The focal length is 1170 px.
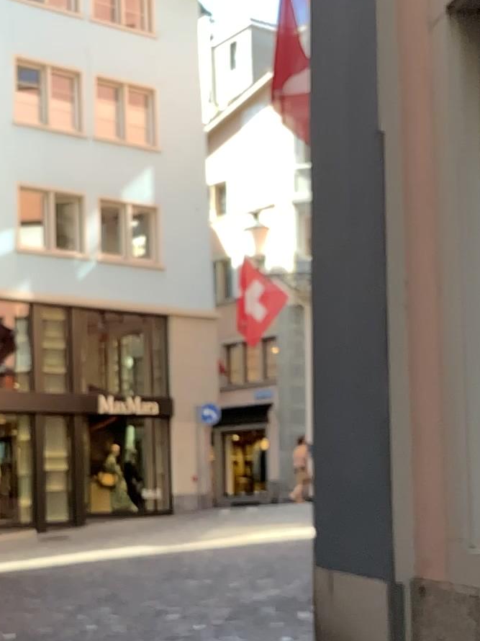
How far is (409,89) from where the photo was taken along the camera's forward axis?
5085 mm

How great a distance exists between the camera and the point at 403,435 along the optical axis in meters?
4.91

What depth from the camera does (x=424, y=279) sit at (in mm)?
4824

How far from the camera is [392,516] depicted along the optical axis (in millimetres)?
4914

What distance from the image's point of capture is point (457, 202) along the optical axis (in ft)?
15.2
